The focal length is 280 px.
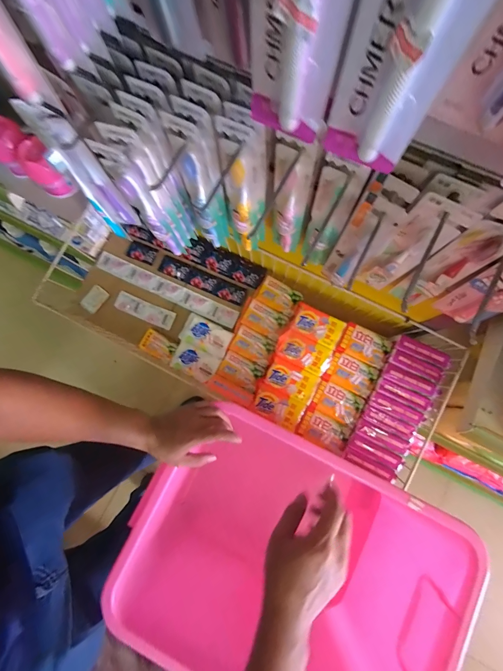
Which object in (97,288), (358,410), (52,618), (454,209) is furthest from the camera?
(97,288)

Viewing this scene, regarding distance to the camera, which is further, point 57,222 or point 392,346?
point 57,222

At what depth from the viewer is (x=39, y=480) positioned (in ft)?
1.53

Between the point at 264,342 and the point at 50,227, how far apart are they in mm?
675

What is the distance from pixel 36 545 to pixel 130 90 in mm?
637

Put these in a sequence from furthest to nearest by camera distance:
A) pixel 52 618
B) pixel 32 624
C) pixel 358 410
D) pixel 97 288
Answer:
1. pixel 97 288
2. pixel 358 410
3. pixel 52 618
4. pixel 32 624

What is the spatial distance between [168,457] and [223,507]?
0.45 m

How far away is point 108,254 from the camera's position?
0.76 meters

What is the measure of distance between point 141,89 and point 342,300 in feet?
1.77

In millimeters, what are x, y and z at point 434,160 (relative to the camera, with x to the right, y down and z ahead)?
(178, -170, 276)

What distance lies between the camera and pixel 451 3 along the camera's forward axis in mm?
112

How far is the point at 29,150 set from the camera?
46.3cm

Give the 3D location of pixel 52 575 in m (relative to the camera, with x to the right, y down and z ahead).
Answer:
(-0.312, 0.375, 0.445)

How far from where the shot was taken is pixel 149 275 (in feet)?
2.45

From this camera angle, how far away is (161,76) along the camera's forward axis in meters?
0.31

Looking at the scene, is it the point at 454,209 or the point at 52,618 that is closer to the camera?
the point at 454,209

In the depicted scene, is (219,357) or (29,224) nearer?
(219,357)

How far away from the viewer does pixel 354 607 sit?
664mm

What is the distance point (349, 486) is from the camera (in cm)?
73.3

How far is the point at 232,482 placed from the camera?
0.83m

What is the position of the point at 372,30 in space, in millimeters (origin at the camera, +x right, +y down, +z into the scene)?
(59, -148, 138)

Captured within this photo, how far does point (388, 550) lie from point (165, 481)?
0.61 metres

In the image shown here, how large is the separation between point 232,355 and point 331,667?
690mm
